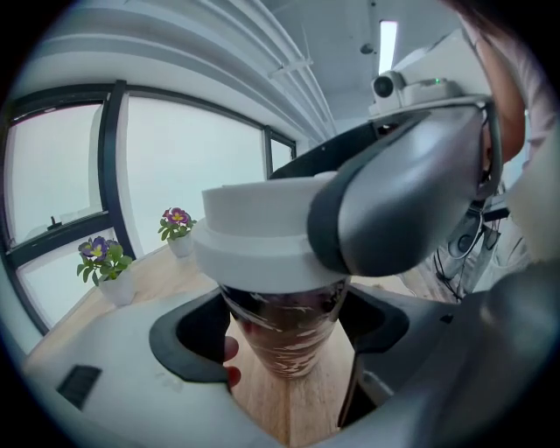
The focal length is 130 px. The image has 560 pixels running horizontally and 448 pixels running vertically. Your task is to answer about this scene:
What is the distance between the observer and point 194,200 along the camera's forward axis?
1.01 meters

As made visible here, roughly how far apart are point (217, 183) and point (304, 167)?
1310 millimetres

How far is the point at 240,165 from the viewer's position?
139.8cm

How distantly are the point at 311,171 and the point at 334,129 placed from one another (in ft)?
9.72

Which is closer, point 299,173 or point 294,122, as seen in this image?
point 299,173

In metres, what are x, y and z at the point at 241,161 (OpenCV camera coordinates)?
(-0.479, -0.709, 1.410)

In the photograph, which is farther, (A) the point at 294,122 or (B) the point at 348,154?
(A) the point at 294,122

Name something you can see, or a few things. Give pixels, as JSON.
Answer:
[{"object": "travel cup", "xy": [284, 337]}]

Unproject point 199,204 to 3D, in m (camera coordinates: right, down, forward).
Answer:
(-0.741, -0.162, 1.052)

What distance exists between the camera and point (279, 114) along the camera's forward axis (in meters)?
1.38

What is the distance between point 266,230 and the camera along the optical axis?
6.5 centimetres

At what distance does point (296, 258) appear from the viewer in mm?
62

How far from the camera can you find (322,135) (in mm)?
2569

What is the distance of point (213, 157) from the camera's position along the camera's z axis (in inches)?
43.21

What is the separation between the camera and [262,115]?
1279 millimetres

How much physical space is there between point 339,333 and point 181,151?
1.34 metres

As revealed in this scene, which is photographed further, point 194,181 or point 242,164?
point 242,164

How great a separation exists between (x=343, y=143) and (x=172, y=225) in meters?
0.44
